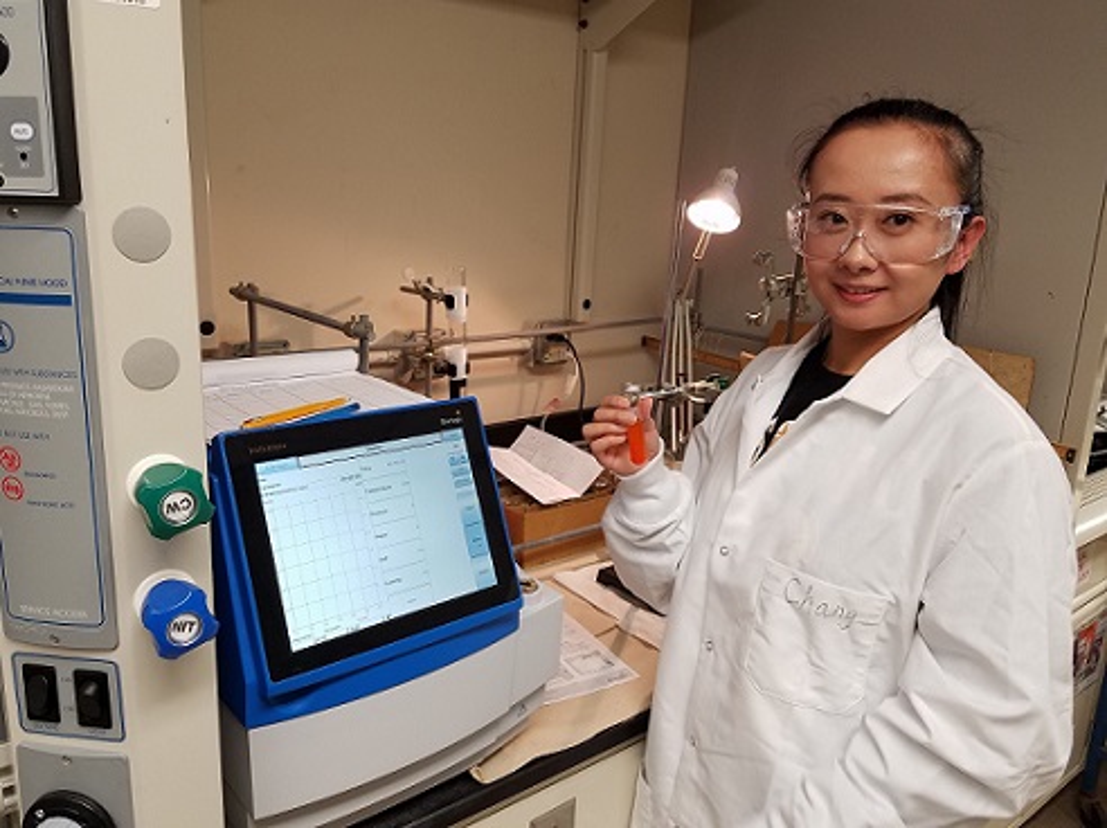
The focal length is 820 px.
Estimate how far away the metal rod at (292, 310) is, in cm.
160.2
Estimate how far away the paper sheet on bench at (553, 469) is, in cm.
167.2
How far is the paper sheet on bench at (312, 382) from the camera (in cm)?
107.6
